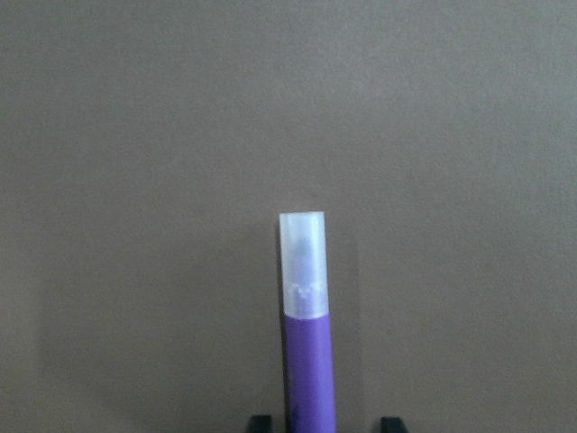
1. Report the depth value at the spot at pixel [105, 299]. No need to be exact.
15 centimeters.
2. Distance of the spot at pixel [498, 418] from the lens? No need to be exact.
15 centimeters.
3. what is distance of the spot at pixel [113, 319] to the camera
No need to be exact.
15 centimeters.
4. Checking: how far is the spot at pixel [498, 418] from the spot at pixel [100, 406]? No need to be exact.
15 centimeters.
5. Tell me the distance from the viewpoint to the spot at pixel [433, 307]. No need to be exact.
15 centimeters.
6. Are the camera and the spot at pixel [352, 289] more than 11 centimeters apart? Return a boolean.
True
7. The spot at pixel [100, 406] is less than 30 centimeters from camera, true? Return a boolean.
True
